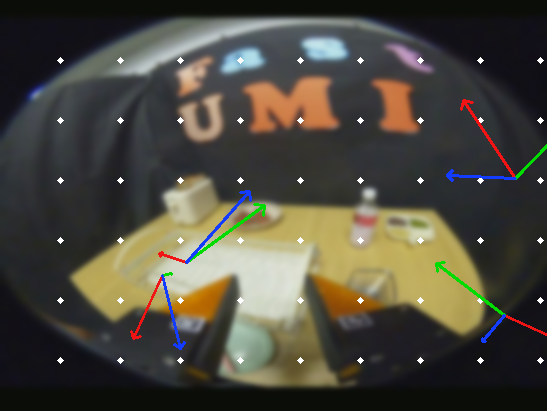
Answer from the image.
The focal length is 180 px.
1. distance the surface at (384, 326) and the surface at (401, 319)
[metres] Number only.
0.013
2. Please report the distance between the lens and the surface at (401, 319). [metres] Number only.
0.062
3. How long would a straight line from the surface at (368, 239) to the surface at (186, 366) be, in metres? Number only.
0.467
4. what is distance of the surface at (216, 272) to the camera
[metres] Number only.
0.408
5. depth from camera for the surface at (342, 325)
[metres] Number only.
0.066
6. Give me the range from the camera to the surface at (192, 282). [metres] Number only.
0.376
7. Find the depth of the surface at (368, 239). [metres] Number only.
0.414
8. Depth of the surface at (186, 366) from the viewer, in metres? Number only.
0.040
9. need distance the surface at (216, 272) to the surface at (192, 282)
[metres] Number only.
0.070
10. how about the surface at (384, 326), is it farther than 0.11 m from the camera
nope
